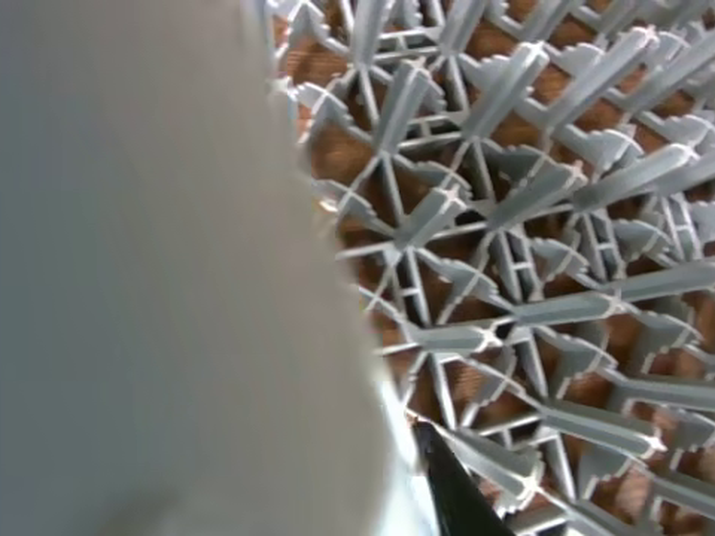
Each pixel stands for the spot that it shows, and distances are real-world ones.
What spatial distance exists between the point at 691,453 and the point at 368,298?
7.84 inches

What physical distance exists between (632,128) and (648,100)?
0.062 ft

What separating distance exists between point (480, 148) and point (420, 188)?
0.042 meters

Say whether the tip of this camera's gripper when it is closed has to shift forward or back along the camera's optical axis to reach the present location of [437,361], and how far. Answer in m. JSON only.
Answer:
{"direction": "forward", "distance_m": 0.148}

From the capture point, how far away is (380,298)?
0.797ft

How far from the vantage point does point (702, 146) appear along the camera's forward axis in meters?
0.279

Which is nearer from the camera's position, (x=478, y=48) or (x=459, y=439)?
(x=459, y=439)

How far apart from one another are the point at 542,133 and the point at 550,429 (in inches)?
6.47

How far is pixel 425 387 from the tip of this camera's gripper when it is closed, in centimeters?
15.4

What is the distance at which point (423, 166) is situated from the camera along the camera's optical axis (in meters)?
0.252

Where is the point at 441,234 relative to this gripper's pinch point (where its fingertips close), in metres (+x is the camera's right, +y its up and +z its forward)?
(0.041, 0.052, 0.159)

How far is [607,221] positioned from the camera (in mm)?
265

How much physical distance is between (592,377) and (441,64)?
0.190 metres

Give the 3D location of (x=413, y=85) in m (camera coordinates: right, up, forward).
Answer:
(0.023, 0.074, 0.195)

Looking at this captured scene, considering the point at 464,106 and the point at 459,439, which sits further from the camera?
the point at 464,106

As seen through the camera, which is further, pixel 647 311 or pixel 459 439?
pixel 647 311

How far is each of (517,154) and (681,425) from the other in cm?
16.9

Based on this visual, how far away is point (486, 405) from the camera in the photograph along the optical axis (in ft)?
0.805

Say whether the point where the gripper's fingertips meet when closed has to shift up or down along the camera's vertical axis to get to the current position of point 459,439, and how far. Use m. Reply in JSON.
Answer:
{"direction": "down", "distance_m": 0.049}

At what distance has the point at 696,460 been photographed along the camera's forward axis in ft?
0.841

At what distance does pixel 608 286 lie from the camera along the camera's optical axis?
25.4cm

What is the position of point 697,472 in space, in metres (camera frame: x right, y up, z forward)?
(0.187, -0.113, 0.256)

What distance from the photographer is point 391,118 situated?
22.7 cm

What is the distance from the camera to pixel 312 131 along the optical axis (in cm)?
25.4

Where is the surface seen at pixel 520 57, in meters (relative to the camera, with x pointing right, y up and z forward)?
(0.068, 0.088, 0.197)
